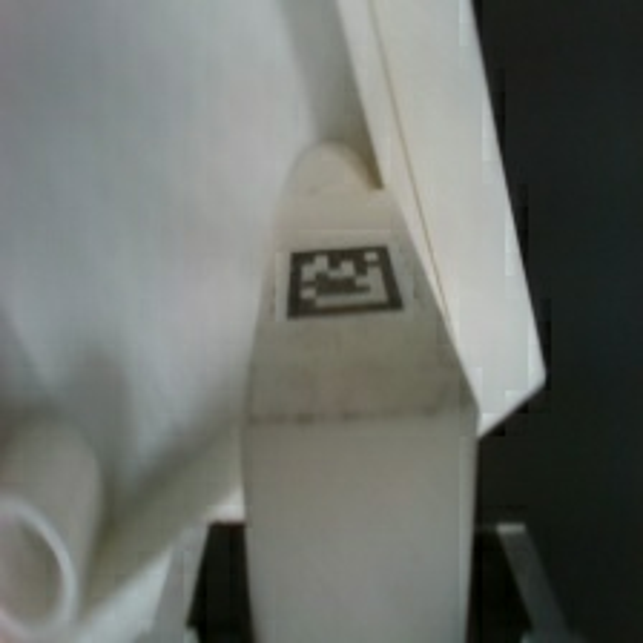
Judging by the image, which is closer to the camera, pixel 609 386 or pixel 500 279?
pixel 500 279

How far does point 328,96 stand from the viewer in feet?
0.452

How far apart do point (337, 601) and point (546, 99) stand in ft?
0.387

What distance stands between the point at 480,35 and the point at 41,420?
16.5 cm

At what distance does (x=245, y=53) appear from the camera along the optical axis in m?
0.135

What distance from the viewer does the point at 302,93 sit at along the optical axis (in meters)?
0.138

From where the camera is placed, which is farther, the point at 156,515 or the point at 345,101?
the point at 156,515

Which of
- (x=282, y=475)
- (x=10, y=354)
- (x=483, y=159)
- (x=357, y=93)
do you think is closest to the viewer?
(x=282, y=475)

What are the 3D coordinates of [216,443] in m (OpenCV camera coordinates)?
(-0.040, 0.026, 0.166)

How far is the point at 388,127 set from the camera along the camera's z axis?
0.378 feet

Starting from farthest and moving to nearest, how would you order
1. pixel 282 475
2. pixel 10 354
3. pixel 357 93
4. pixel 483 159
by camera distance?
pixel 10 354 → pixel 357 93 → pixel 483 159 → pixel 282 475

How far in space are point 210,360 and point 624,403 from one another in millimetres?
151

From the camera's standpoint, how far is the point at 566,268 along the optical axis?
15.4cm

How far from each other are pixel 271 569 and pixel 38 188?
0.125m

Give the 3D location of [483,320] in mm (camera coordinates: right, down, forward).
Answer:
(45, 1, 129)

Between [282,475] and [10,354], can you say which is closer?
[282,475]

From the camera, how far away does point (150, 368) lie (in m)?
0.160

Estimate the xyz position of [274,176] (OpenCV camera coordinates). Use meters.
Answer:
(-0.017, -0.025, 0.144)

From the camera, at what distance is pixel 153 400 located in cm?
16.4

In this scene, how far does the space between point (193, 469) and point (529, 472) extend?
126 millimetres

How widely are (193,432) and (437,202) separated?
100mm

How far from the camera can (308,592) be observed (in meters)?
0.061

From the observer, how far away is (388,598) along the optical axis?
0.204 ft
